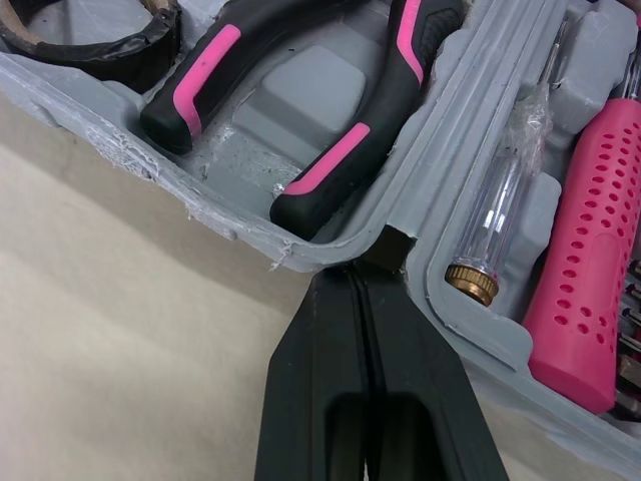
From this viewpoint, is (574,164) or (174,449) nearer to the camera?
(174,449)

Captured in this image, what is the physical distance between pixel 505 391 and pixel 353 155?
5.9 cm

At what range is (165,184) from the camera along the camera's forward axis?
0.081 metres

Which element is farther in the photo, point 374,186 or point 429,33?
point 429,33

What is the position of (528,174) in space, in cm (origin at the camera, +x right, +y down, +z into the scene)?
(5.4, -1.7, 10.1)

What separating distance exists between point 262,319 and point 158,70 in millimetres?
67

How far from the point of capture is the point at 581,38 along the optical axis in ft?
0.396

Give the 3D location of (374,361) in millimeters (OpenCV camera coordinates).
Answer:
(9, 19, 62)

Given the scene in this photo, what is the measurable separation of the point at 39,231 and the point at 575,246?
5.30 inches

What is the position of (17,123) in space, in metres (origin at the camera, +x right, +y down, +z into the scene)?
(-0.079, -0.031, 0.105)

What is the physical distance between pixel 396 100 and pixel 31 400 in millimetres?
108

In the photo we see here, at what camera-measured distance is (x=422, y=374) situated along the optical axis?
0.197 feet

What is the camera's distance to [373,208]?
8.4 centimetres

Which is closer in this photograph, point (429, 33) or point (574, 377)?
point (574, 377)

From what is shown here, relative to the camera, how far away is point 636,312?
99 mm

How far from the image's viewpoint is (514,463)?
0.098 m

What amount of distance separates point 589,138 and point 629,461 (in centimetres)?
8.5

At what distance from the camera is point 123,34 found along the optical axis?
100mm

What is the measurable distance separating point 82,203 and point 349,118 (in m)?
0.072

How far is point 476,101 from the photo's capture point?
101 mm

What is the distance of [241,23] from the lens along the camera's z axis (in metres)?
0.094
